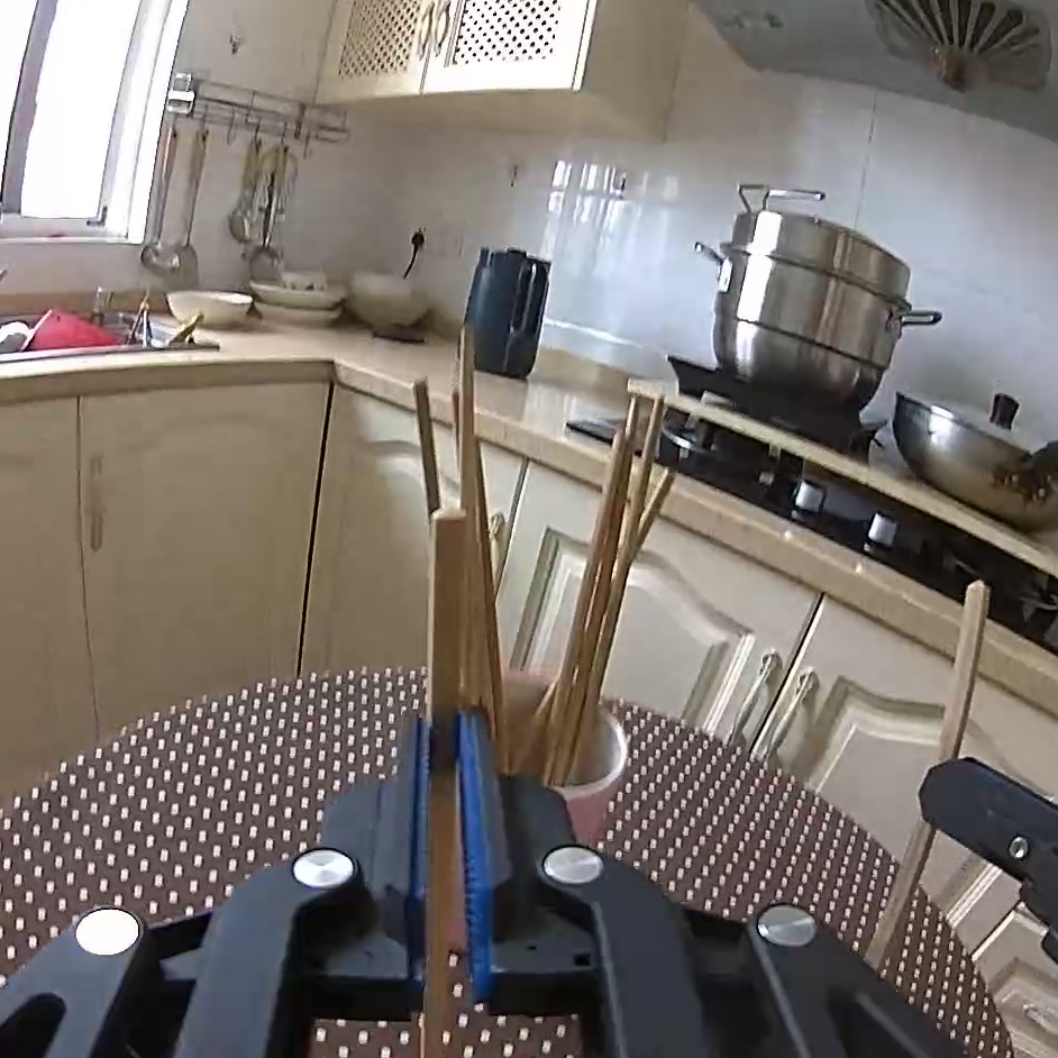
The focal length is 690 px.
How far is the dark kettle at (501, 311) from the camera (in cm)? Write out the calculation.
Physical size ≈ 13.7 cm
Opposite edges: (467, 306), (542, 318)
Apparent size = √((542 - 467)² + (318 - 306)²) = 76 px
Depth = focal length × physical size / apparent size = 690 × 13.7 / 76 = 124.4 cm
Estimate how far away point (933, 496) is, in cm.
66.3
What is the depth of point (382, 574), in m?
1.142
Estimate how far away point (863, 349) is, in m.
0.773
